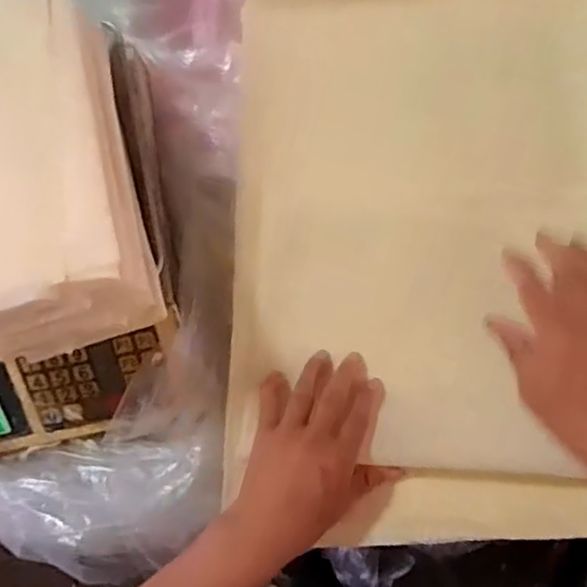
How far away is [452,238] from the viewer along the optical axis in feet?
1.68

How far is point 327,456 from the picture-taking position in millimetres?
415

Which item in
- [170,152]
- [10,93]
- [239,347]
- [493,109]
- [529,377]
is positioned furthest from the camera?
[170,152]

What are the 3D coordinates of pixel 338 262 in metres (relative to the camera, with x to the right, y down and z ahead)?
(0.039, -0.025, 0.522)

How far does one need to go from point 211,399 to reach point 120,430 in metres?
0.08

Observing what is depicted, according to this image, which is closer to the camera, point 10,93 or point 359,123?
point 10,93

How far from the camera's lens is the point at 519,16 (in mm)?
572

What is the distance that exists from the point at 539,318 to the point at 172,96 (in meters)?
0.42

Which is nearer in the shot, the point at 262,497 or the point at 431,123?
the point at 262,497

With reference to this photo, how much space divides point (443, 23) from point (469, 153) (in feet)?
0.45

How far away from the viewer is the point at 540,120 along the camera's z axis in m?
0.53

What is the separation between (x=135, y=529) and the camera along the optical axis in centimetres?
49.2

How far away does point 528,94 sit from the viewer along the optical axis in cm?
53.9

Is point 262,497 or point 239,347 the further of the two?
point 239,347

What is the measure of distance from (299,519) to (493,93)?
0.39 meters

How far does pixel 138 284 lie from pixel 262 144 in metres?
0.19

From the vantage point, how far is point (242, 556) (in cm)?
39.1

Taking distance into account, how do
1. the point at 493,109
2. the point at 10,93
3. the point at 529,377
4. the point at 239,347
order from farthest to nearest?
the point at 493,109 → the point at 239,347 → the point at 10,93 → the point at 529,377

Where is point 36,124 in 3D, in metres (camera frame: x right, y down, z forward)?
(-0.162, -0.106, 0.424)

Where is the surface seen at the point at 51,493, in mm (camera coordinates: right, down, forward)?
(-184, 154, 487)

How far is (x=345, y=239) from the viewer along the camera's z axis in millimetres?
528

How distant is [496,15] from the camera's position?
1.899 feet
